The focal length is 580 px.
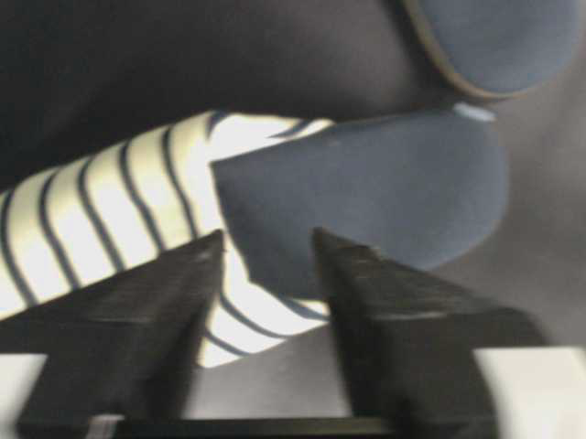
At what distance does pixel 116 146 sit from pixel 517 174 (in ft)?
0.640

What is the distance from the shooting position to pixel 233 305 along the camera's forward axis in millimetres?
232

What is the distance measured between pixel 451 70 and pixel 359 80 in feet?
0.145

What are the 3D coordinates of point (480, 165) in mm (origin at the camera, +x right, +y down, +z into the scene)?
(93, -23, 273)

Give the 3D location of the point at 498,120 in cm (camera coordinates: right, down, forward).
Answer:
(10.8, -4.8, 29.0)

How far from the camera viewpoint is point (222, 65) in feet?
0.875

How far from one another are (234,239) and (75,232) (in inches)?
2.57

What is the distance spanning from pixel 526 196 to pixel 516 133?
3.3cm

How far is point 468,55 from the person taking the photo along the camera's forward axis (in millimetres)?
272

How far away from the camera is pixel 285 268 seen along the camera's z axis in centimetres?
26.6

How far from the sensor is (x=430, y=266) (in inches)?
11.03

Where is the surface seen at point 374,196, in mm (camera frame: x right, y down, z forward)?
(43, -9, 271)

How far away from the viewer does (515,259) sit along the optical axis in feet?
0.981

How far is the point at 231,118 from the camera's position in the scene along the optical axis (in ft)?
0.780

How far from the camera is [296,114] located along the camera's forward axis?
0.898ft

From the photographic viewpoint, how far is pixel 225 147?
25.2cm

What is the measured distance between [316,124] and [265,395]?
0.135 meters

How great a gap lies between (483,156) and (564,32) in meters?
0.070
